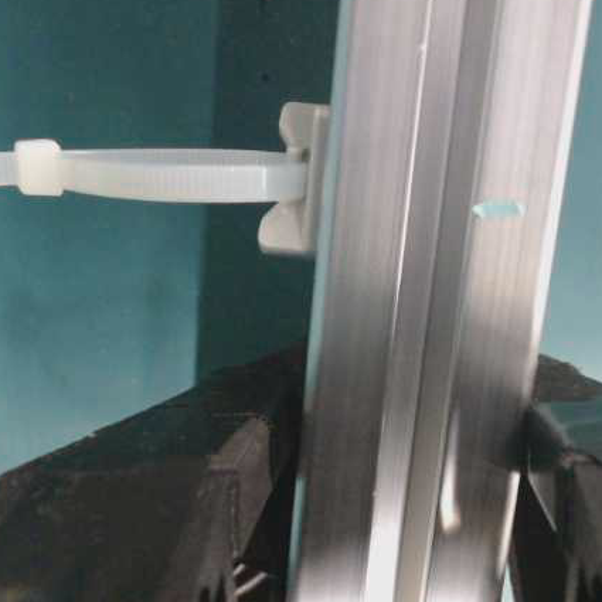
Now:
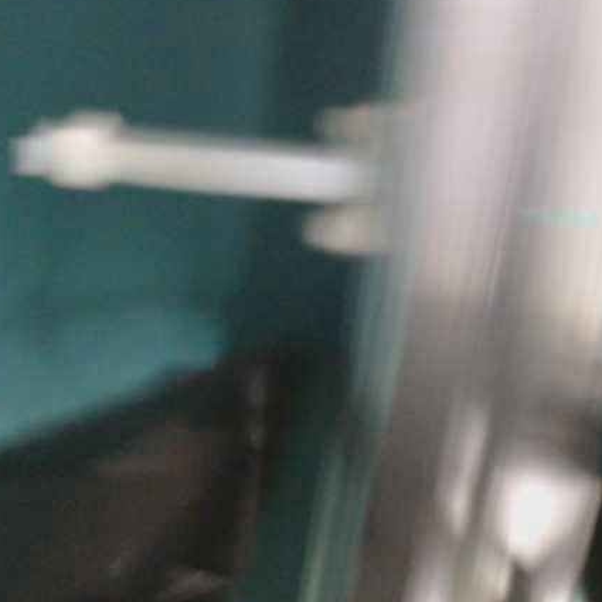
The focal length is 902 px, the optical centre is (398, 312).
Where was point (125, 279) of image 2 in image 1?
[107, 272]
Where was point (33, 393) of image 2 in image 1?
[31, 382]
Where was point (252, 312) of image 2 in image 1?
[228, 296]
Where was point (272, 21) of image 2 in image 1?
[226, 18]
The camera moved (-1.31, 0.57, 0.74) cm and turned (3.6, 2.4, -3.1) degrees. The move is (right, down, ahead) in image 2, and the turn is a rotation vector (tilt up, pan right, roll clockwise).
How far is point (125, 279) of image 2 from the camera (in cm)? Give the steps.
In image 1: (107, 272)
Lens distortion: small
With the camera's turn undone = (107, 272) rotated by (-3.6, -2.4, 3.1) degrees = (66, 312)
Disparity in x = 66 - 125 = -59 px
Pixels from centre = 66 - 398 = -332 px
Depth = (focal length * move right - pixels from centre * move ahead) / disparity = (902 * (-1.31) - (-332) * 0.74) / (-59) = (-1181.62 - (-245.68)) / (-59) = -935.94 / (-59) = 15.9 cm
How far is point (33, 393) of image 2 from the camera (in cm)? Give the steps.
In image 1: (31, 382)
Lens distortion: small
With the camera's turn undone = (31, 382) rotated by (-3.6, -2.4, 3.1) degrees = (-21, 420)
Disparity in x = -21 - 33 = -54 px
Pixels from centre = -21 - 398 = -419 px
Depth = (focal length * move right - pixels from centre * move ahead) / disparity = (902 * (-1.31) - (-419) * 0.74) / (-54) = (-1181.62 - (-310.06)) / (-54) = -871.56 / (-54) = 16.1 cm
